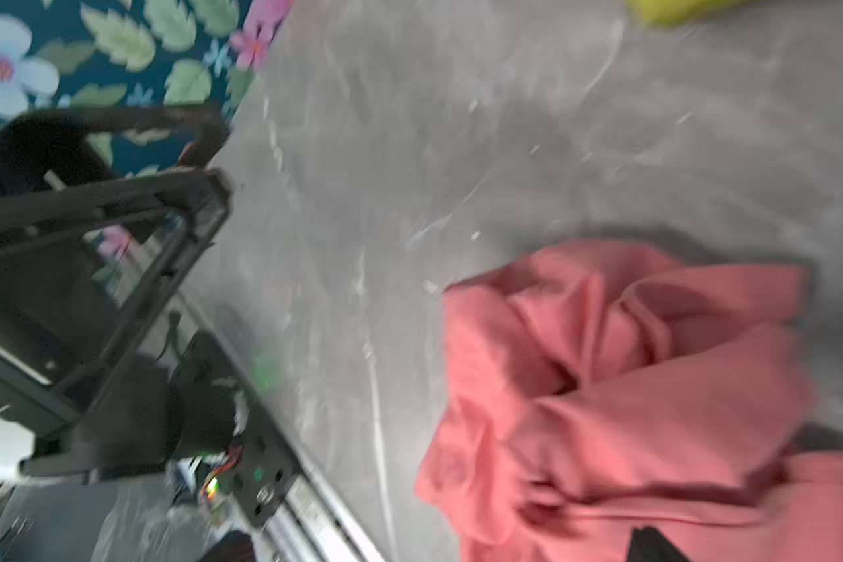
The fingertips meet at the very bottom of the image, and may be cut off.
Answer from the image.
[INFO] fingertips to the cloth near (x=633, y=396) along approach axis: 93 mm
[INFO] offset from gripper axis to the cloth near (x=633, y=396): right: 88 mm, then down: 36 mm
